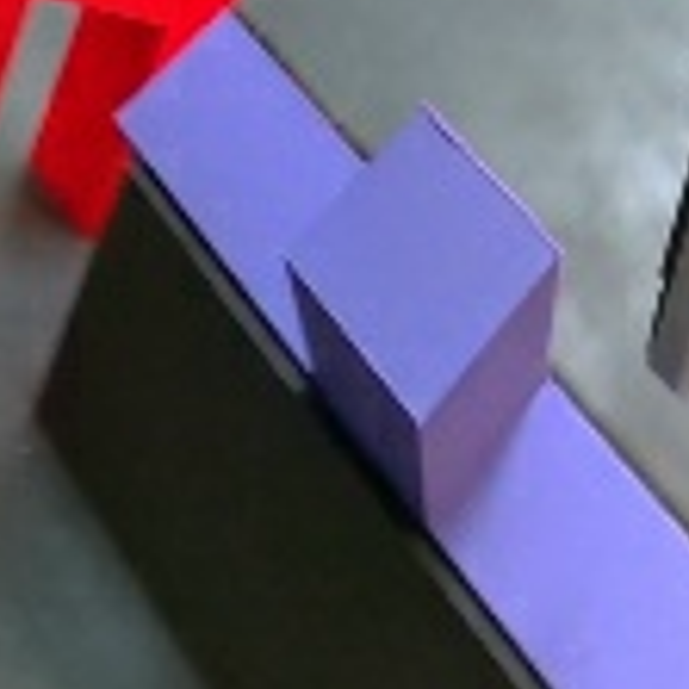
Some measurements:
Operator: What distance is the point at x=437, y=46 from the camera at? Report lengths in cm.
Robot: 46.2 cm
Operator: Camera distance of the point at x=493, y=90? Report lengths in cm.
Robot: 45.1 cm
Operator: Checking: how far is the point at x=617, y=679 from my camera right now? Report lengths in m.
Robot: 0.155 m
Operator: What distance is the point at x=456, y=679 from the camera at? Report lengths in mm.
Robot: 159 mm
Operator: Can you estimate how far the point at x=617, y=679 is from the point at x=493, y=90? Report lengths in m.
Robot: 0.325 m
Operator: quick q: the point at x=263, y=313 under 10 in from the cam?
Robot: yes
